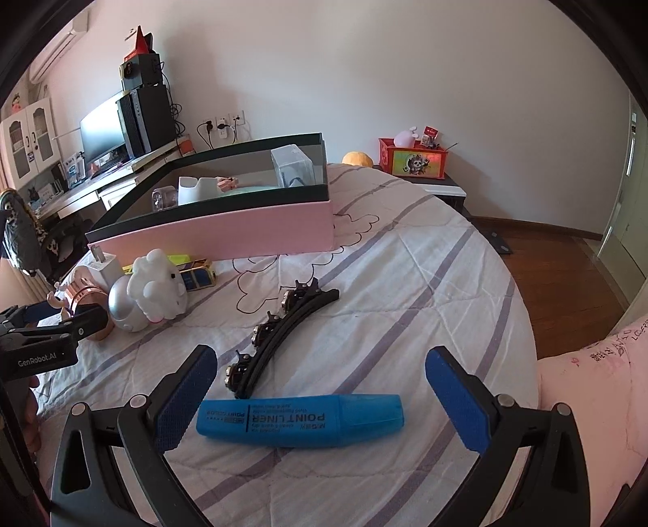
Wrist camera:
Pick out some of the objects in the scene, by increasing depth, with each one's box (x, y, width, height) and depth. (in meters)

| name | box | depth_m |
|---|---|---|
| blue highlighter | [196, 394, 208, 54] | 0.098 |
| black hair clip | [225, 278, 114, 120] | 0.125 |
| white animal figurine | [127, 249, 60, 74] | 0.138 |
| pink box | [90, 201, 245, 64] | 0.198 |
| clear plastic box | [271, 144, 45, 44] | 0.220 |
| black computer tower | [129, 84, 47, 69] | 0.835 |
| orange pumpkin | [342, 151, 32, 16] | 1.043 |
| red box | [379, 138, 69, 41] | 1.074 |

